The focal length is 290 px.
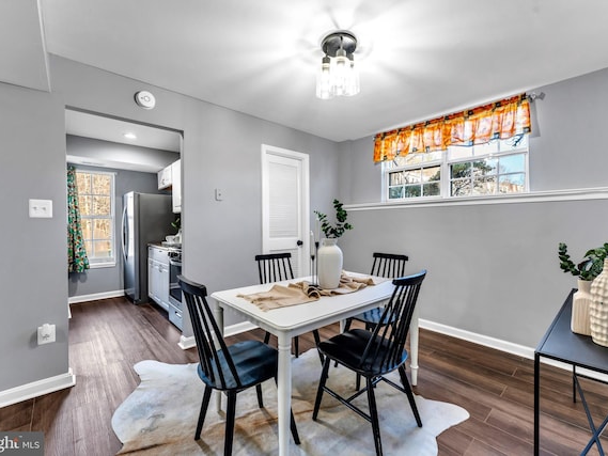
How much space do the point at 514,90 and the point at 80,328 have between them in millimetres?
5075

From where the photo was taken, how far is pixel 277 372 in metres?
1.50

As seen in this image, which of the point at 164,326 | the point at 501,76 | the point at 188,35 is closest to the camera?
the point at 188,35

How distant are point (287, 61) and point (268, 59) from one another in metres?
0.14

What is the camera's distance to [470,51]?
77.3 inches

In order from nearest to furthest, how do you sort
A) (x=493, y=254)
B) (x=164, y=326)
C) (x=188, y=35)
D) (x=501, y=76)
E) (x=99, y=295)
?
(x=188, y=35) < (x=501, y=76) < (x=493, y=254) < (x=164, y=326) < (x=99, y=295)

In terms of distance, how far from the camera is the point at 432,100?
2.75 metres

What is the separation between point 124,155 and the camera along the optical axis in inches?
170

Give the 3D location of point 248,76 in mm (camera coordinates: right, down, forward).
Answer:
(-456, -1253, 2376)

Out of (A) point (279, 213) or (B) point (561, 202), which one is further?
(A) point (279, 213)

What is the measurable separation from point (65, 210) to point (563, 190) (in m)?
3.86

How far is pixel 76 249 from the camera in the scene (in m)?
4.27

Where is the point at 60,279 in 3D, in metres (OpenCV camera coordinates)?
(-1.77, 0.37, 2.14)

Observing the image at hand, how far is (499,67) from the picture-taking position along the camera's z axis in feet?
7.04

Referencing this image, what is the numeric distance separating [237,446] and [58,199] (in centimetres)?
205

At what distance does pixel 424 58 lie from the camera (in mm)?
2059

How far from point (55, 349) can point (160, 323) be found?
1417mm

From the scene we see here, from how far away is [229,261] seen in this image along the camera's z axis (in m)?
3.06

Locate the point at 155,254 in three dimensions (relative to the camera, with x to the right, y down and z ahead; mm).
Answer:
(-2029, 366, 3975)

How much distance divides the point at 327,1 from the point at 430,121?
2055mm

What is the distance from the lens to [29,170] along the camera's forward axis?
2.01m

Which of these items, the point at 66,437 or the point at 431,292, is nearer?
the point at 66,437

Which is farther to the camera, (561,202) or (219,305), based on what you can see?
(561,202)
